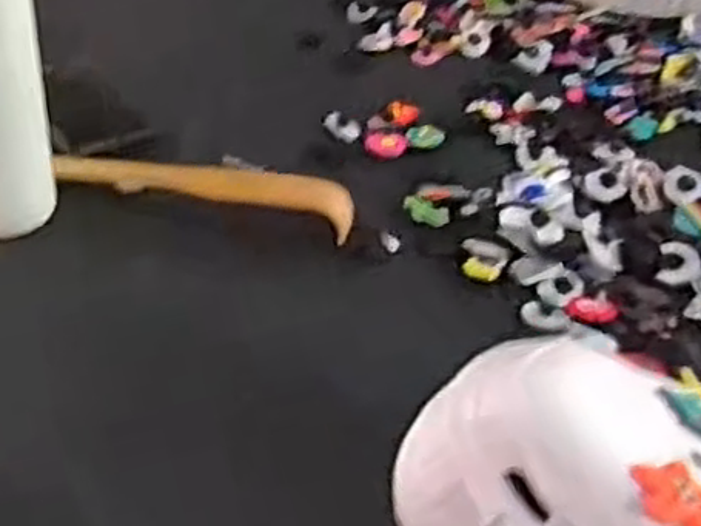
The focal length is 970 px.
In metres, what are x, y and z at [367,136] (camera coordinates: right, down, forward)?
(0.008, -0.093, 0.722)

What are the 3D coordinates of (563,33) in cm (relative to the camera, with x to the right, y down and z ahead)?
(16.1, -18.6, 82.4)

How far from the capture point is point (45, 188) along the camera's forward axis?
605mm

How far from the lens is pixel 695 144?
73.2 cm

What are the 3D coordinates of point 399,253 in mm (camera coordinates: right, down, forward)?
(25, -7, 621)

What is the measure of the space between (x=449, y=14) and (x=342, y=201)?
0.312 metres

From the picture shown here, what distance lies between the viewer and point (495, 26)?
33.17 inches

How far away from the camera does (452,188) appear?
0.662 metres

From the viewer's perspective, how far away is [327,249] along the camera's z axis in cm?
62.0

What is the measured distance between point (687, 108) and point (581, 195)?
15.4 cm

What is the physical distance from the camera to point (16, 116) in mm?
551

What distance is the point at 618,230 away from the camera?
0.645 metres

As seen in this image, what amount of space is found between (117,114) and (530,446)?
48.7 centimetres

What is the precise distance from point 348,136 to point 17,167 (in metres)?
0.249

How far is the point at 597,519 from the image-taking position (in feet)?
1.029

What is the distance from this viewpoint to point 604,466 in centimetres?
31.3
